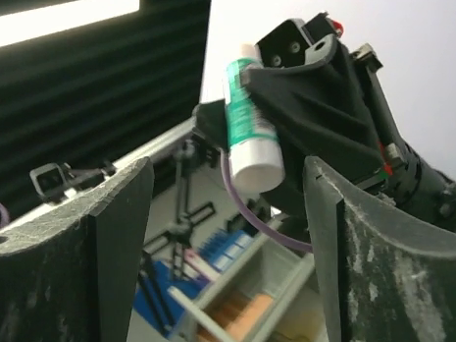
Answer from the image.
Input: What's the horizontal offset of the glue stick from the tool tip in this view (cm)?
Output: 1.1 centimeters right.
